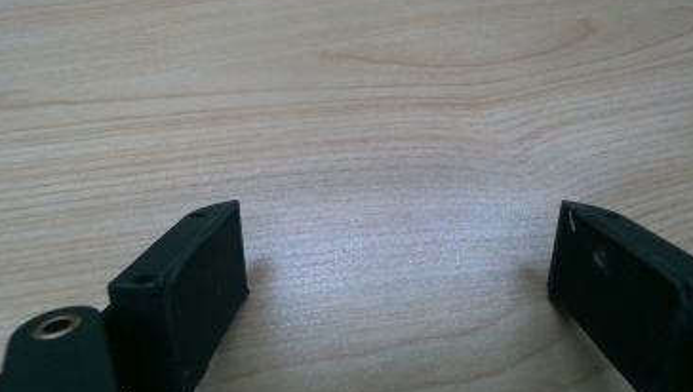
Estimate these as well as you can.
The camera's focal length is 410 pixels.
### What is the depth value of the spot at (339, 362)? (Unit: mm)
95 millimeters

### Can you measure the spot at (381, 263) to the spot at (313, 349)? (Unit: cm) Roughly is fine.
3 centimeters

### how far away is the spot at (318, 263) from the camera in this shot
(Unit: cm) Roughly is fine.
11 centimeters

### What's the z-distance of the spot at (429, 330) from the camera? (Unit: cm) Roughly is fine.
10 centimeters

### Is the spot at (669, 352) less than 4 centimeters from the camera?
no

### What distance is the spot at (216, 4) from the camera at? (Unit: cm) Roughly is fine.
16 centimeters

